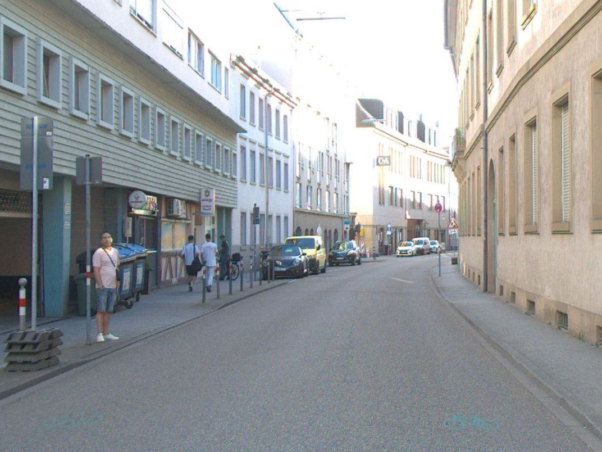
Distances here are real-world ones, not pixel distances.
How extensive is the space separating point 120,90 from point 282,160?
3075 cm

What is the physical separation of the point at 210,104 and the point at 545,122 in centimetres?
1860

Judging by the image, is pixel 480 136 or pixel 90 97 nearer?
pixel 90 97

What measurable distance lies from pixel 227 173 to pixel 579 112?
88.0 ft

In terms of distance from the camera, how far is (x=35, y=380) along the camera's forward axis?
10.8 metres

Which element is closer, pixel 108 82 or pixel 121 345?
pixel 121 345

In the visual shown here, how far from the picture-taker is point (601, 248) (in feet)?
42.7

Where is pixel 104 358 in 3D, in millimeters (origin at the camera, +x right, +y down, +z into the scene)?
(-2810, 1821, 13415)

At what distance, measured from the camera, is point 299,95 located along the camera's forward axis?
59.4 m

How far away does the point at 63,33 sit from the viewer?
66.1ft

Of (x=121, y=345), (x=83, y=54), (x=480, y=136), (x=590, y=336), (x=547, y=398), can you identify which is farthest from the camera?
(x=480, y=136)

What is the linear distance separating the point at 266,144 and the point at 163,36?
20648 millimetres

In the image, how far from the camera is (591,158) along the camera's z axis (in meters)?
13.4

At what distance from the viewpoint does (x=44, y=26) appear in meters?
19.0

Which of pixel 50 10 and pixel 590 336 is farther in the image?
pixel 50 10

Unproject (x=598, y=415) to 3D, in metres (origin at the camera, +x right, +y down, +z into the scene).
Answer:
(2.66, 1.61, 7.91)

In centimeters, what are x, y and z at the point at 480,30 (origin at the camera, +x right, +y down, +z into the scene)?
(595, -618, 2959)

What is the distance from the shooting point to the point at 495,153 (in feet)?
85.3

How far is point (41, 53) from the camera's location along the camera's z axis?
18753mm

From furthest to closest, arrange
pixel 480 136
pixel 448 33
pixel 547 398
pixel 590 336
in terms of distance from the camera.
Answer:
pixel 448 33, pixel 480 136, pixel 590 336, pixel 547 398

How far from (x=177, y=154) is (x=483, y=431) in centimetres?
2404

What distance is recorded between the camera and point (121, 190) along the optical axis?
2561 cm

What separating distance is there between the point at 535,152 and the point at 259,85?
102 feet
